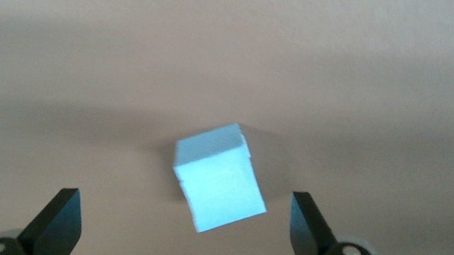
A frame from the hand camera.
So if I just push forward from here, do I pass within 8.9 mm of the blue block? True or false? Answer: False
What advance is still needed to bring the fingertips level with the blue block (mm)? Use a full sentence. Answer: Along the gripper's pointing direction, the blue block lies ahead of the fingertips by 105 mm.
